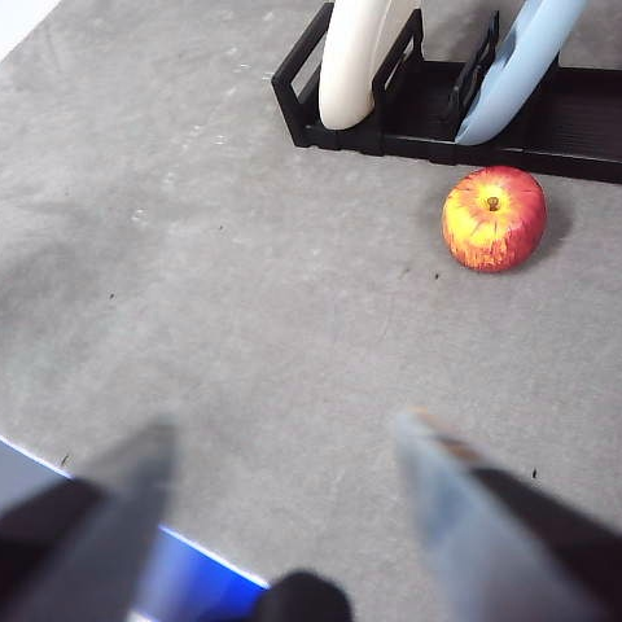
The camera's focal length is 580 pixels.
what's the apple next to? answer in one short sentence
the apple is next to the rack with the plates in it.

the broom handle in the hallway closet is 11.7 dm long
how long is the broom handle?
11.7 dm

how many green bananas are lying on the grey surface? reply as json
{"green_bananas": 0, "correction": "there are no bananas, the fruit on the surface is a single red and yellow apple"}

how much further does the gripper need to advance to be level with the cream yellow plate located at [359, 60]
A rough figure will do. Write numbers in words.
thirty-seven centimetres

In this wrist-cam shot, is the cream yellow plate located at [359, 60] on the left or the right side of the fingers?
right

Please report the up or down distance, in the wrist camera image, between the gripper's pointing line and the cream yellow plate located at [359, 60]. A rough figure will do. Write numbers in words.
up: nine centimetres

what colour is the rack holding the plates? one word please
black

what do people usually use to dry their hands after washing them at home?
a towel

